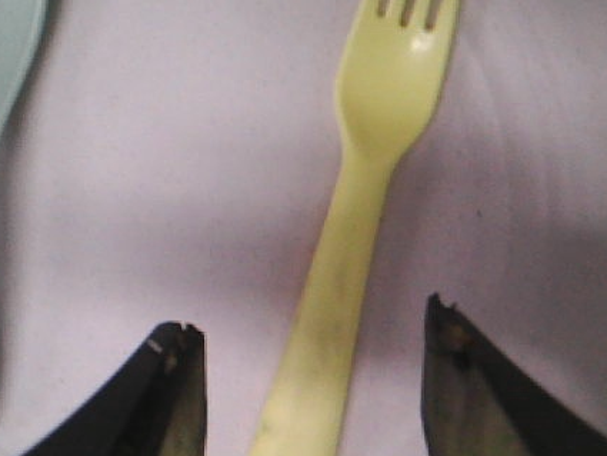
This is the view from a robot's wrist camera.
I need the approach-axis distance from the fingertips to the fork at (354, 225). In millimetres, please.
about 60 millimeters
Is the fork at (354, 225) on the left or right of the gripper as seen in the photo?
right
